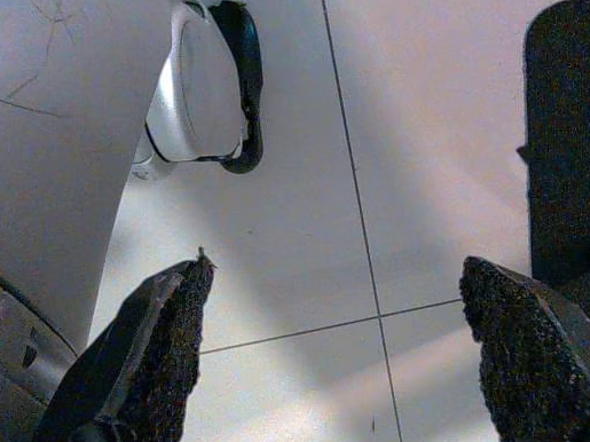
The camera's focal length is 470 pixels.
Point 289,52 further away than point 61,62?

Yes

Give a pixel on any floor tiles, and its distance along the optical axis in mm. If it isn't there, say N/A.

409,121, 597 mm

